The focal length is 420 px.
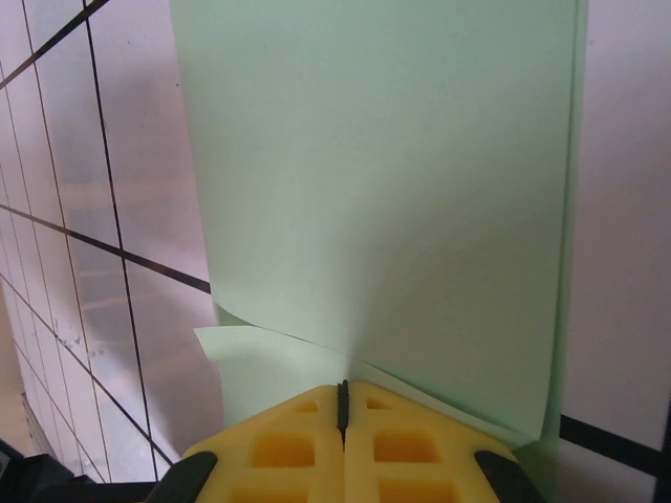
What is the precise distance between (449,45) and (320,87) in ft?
0.097

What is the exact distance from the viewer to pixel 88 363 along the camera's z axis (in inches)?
11.07

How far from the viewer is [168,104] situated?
0.431 ft

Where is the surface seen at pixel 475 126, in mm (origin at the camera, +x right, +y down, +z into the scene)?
(22, -20, 64)

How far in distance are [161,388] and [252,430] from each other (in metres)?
0.136

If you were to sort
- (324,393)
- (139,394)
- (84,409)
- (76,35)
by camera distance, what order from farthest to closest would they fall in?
1. (84,409)
2. (139,394)
3. (76,35)
4. (324,393)

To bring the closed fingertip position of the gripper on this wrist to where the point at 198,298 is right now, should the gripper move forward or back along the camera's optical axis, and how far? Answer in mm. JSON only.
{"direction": "forward", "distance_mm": 49}

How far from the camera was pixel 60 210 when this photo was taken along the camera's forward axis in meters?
0.257

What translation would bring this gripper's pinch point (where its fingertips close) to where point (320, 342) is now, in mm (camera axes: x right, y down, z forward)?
(-6, -14, 7)

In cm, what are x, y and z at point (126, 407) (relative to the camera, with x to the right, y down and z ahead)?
(-11.9, 8.6, 23.4)

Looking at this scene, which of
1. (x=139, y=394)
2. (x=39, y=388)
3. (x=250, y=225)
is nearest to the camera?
(x=250, y=225)

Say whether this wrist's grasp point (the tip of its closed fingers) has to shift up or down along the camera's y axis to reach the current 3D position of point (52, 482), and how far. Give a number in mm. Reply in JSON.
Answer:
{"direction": "down", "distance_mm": 51}

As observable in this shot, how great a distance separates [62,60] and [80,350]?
194mm

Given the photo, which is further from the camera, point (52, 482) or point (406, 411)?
point (52, 482)

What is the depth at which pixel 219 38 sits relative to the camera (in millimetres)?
106

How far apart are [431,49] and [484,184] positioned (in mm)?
24

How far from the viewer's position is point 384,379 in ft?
0.286

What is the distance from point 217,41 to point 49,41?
0.528 ft

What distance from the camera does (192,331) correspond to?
15.2 cm

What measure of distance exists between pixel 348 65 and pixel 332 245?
0.036 meters

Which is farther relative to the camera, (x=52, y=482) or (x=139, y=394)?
(x=139, y=394)

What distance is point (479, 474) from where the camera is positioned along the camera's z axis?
57mm

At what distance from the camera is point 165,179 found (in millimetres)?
144

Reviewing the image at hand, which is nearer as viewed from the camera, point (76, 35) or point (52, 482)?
point (52, 482)

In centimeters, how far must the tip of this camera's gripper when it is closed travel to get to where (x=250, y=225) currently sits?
5.3

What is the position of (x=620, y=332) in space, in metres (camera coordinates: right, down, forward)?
(0.038, 0.010, 0.055)

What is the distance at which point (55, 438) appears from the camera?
475 mm
